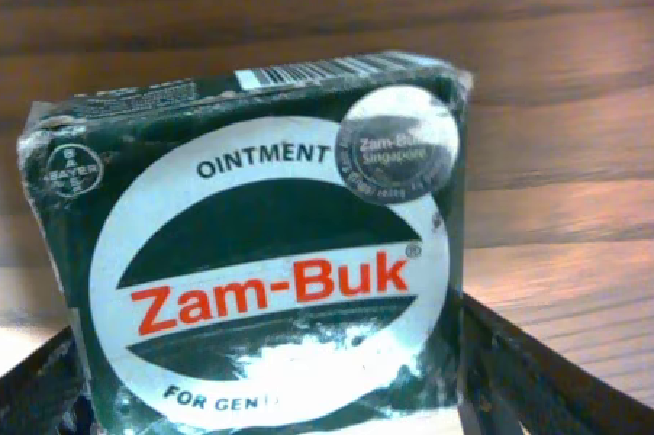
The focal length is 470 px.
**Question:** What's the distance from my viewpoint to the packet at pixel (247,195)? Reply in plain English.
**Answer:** In camera coordinates, the packet at pixel (247,195) has a depth of 66 mm.

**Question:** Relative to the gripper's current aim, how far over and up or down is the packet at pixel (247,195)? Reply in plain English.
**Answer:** To point right at the packet at pixel (247,195), I need to shift 2 mm left and 40 mm up.

